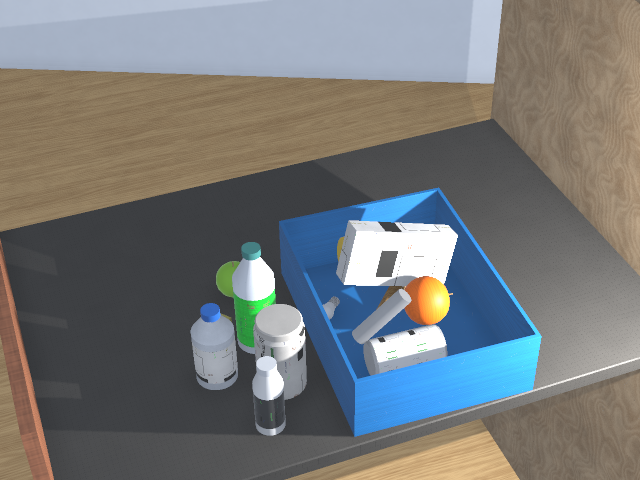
Q: whether the box at <394, 253> is farther from the viewer than the point at <490, 437>
A: No
Q: Which has the lower depth value, the point at <234, 227> or the can at <404, 349>?
A: The can at <404, 349>
Q: how far away is the bottle at <251, 293> from the camera in this shot
A: Around 1.66 m
Q: what is distance of the point at <434, 260> to the camera
A: Around 1.73 m
Q: how far is it the bottle at <251, 293> to the box at <394, 253>
A: Around 0.24 m
Q: How far does the point at <629, 152> lie from the point of view of this shot?
A: Around 1.82 m
Q: Q: distance between the point at <434, 260> and the can at <404, 349>?
A: Around 0.16 m
